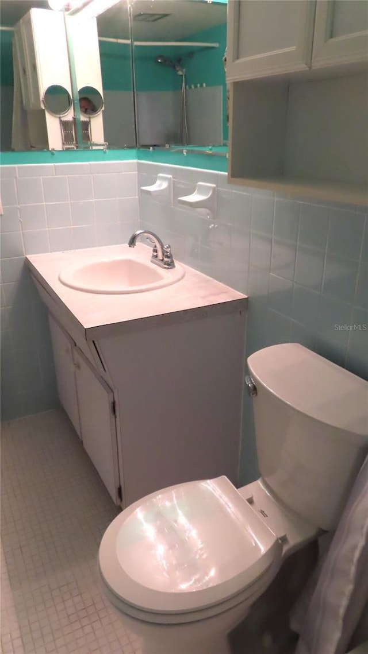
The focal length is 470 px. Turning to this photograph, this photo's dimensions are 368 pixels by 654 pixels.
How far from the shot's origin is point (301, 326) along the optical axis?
137 centimetres

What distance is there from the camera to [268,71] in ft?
3.22

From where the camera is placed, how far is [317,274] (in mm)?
1275

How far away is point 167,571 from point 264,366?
0.54m

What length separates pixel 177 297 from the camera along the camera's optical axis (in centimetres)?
160

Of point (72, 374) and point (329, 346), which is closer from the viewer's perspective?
point (329, 346)

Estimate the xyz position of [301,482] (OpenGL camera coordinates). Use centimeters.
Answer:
(29, -38, -115)

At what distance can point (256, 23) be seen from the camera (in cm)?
101

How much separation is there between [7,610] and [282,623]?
831 millimetres

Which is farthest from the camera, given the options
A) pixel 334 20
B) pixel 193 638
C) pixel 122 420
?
pixel 122 420

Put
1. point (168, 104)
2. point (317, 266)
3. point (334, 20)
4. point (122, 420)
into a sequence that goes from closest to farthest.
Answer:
point (334, 20)
point (317, 266)
point (122, 420)
point (168, 104)

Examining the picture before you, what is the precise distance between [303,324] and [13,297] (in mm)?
1371

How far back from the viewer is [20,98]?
192 centimetres

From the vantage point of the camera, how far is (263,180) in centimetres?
113

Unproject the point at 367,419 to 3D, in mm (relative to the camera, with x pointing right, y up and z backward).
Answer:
(395, -200, -1018)

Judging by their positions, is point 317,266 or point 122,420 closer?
point 317,266

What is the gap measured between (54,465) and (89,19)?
6.19 feet

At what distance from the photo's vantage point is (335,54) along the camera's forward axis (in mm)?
834

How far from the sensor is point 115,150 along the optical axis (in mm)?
2107

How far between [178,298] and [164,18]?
112cm

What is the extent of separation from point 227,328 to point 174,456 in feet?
1.67

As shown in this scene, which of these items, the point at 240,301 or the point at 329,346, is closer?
the point at 329,346

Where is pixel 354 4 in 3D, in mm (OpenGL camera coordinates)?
(290, 548, -802)
